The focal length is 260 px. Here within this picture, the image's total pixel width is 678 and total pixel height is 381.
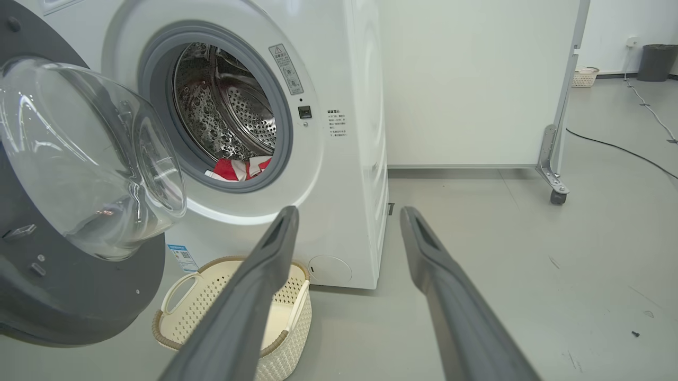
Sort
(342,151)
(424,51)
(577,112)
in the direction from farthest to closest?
(577,112)
(424,51)
(342,151)

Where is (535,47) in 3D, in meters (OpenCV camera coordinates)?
(0.615, -0.503, 0.798)

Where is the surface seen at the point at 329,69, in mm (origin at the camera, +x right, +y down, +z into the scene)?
(-14, -215, 403)

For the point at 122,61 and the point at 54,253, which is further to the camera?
the point at 122,61

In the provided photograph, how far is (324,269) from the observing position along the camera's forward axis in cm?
66.6

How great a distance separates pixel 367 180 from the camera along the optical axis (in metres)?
0.523

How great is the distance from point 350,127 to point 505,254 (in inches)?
24.49

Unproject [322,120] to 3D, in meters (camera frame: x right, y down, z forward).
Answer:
(-0.028, -0.150, 0.450)

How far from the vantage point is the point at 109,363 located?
60.5 centimetres

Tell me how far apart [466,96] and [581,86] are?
218.5cm

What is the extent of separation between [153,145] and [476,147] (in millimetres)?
1050

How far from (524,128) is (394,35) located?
57.5 centimetres

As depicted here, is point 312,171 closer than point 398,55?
Yes

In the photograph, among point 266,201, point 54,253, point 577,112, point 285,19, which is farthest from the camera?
point 577,112

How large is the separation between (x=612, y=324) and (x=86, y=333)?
3.019 ft

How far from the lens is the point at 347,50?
0.385 meters

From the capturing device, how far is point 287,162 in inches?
20.90

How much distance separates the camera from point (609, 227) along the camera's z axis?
2.581ft

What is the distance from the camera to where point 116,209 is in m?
0.325

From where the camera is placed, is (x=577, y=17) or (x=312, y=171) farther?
(x=577, y=17)

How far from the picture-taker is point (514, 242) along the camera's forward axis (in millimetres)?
793

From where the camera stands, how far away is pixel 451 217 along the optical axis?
3.096 ft

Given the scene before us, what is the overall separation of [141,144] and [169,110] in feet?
0.845
